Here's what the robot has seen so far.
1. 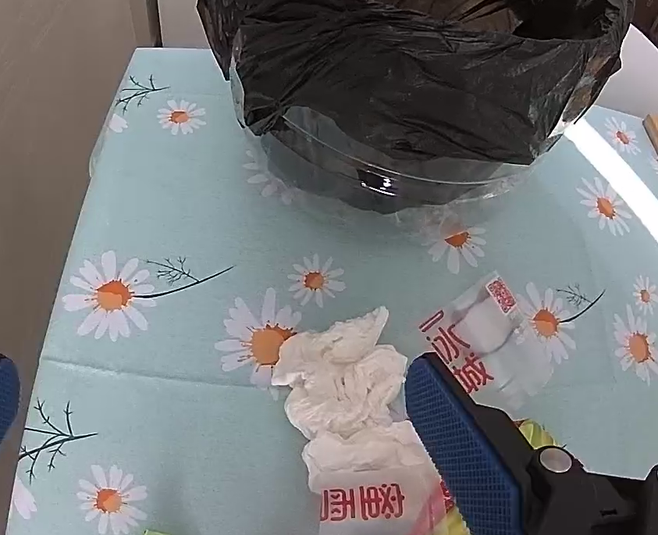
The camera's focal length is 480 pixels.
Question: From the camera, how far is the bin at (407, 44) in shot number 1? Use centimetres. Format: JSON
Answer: {"answer_cm": 17.4}

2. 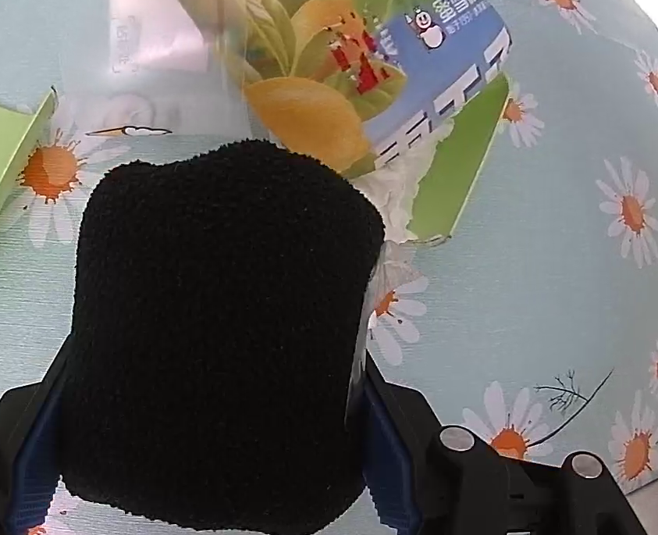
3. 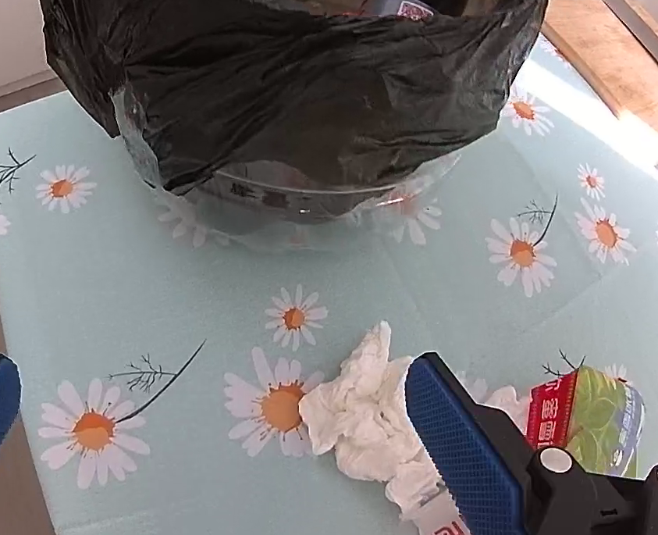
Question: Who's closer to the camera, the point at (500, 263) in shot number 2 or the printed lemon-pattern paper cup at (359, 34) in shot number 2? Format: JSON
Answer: {"answer": "printed lemon-pattern paper cup at (359, 34) in shot number 2"}

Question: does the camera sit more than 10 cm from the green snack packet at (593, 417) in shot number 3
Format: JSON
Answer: {"answer": true}

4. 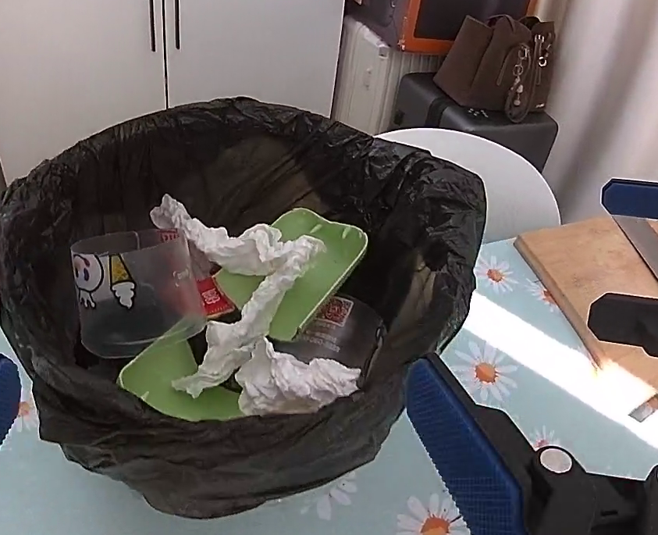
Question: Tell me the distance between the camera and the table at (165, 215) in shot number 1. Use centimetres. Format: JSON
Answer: {"answer_cm": 31.8}

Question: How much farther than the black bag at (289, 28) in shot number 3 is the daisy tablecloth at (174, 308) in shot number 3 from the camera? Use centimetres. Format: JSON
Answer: {"answer_cm": 13.8}

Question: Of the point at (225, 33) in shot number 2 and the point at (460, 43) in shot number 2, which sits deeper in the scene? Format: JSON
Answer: {"answer": "point at (460, 43) in shot number 2"}

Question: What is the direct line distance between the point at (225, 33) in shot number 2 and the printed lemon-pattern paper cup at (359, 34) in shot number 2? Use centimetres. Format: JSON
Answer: {"answer_cm": 4.3}

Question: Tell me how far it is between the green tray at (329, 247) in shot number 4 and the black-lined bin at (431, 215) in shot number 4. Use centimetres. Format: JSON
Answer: {"answer_cm": 8.0}

